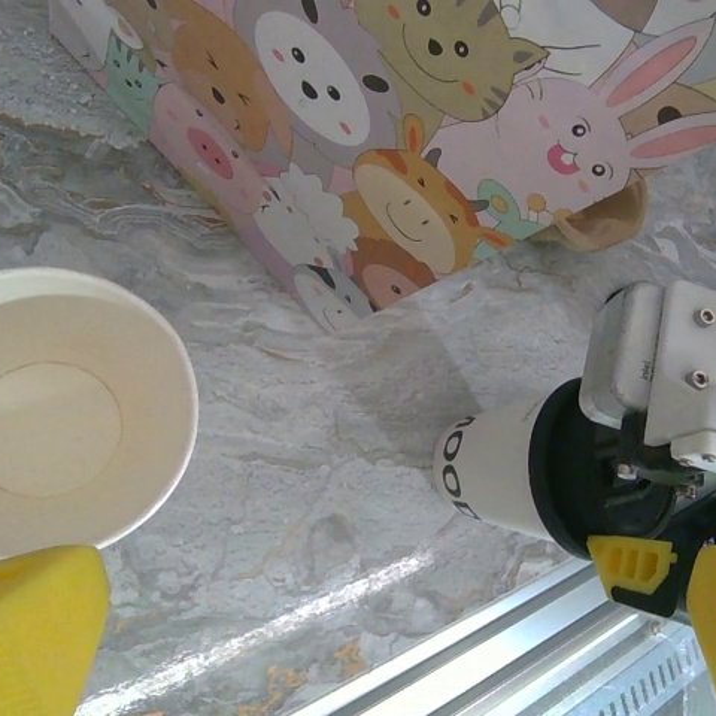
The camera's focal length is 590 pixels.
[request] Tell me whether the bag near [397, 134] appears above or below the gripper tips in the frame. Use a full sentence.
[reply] In the frame, the bag near [397, 134] is above the gripper tips.
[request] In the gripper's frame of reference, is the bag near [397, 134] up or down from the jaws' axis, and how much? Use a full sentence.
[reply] According to the wrist camera, the bag sits relative to the claw's center line at 6 centimeters up.
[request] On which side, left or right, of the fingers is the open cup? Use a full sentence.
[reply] Relative to the end effector, the open cup falls on the left.
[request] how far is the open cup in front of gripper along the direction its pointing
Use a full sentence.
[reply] Along the tool axis, the open cup sits beyond the tool tip by 15 centimeters.
